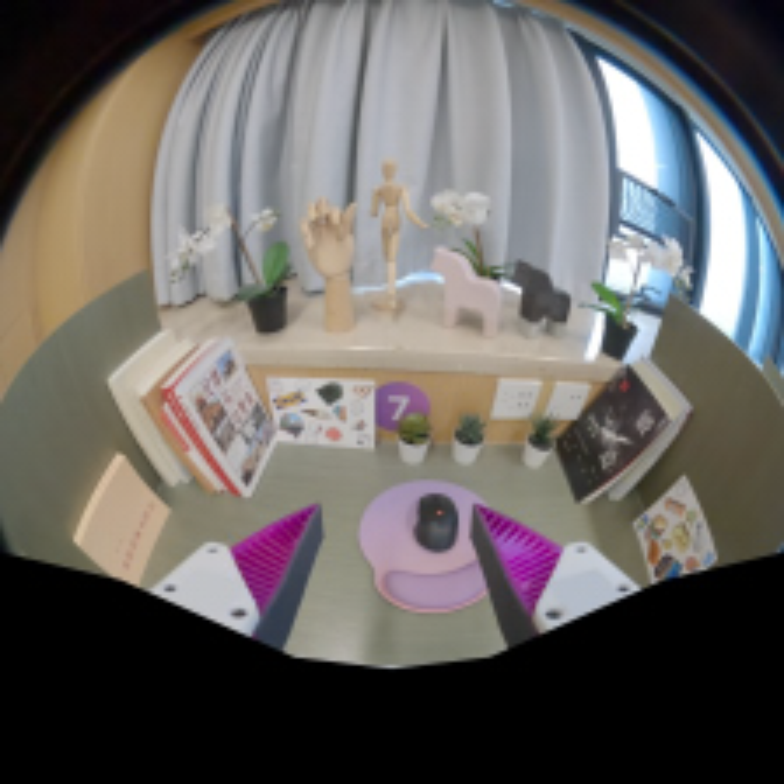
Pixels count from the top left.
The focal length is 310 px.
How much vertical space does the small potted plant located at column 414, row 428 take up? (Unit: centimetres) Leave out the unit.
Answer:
9.3
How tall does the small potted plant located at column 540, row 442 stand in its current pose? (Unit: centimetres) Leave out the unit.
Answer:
10.5
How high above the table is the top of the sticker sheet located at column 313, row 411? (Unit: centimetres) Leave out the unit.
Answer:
14.0
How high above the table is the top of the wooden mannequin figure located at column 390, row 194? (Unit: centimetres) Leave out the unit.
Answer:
52.6
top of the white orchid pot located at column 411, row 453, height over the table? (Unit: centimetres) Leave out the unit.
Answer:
5.6
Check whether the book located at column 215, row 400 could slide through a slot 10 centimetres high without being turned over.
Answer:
no
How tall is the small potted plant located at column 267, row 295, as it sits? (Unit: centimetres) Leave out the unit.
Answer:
46.1
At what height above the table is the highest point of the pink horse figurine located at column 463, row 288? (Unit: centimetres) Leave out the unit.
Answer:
35.1
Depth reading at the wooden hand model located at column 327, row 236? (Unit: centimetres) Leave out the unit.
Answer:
46.7
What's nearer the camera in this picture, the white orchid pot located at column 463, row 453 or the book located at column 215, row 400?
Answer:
book
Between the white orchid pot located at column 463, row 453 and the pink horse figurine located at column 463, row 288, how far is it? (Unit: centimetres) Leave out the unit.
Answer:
30.6
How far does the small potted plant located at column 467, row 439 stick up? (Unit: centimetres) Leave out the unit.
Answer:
9.5
